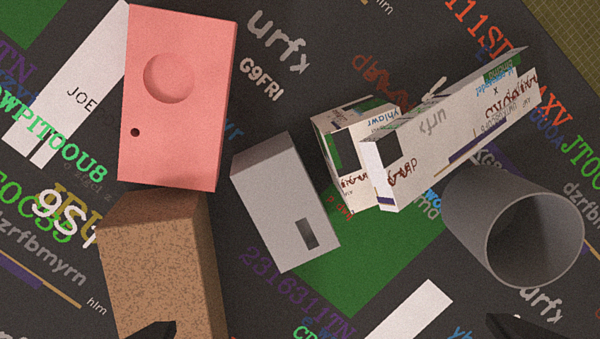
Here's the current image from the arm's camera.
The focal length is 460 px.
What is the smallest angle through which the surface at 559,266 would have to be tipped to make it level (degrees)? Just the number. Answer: 89
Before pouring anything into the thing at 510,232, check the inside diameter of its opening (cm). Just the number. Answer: 6.3
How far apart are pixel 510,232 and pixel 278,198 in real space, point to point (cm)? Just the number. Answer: 19.2
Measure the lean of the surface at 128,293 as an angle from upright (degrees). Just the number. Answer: 90
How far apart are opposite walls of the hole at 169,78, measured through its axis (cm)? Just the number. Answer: 3.1
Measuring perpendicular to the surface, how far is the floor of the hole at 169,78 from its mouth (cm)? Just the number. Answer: 0.5
